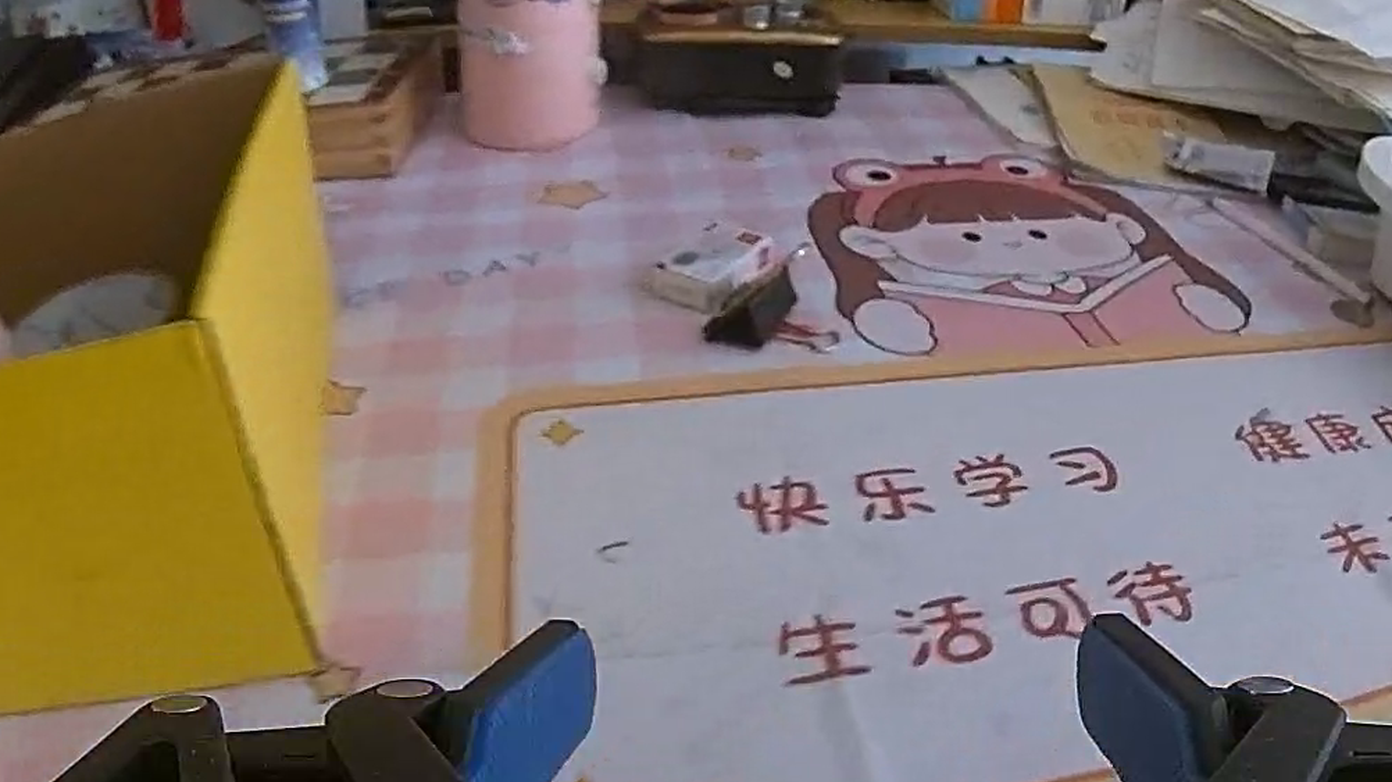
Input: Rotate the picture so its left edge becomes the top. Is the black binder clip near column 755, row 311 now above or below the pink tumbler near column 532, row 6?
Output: below
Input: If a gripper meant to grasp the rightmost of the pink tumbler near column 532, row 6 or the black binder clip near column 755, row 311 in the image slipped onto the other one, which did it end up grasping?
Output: the pink tumbler
